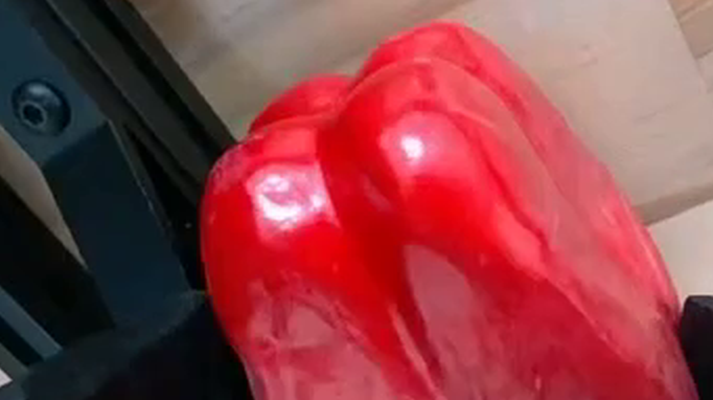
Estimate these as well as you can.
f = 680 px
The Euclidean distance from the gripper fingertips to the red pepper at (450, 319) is 26 millimetres.
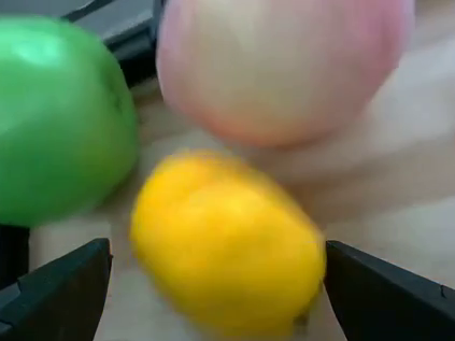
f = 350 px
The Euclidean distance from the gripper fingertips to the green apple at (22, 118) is 78 millimetres.
